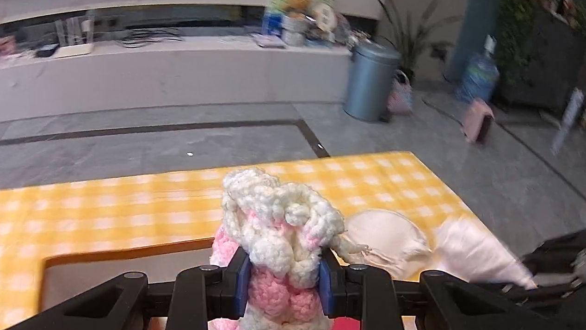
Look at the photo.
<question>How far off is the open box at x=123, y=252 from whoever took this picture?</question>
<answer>13.0 in</answer>
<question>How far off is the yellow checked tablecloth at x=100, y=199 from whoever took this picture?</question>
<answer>20.7 in</answer>
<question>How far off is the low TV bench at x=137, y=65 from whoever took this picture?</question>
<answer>59.7 in</answer>
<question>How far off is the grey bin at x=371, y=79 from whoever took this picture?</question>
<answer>68.1 in</answer>
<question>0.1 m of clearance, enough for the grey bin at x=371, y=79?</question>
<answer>no</answer>
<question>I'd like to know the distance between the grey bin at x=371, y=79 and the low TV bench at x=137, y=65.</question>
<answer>46.6 in</answer>
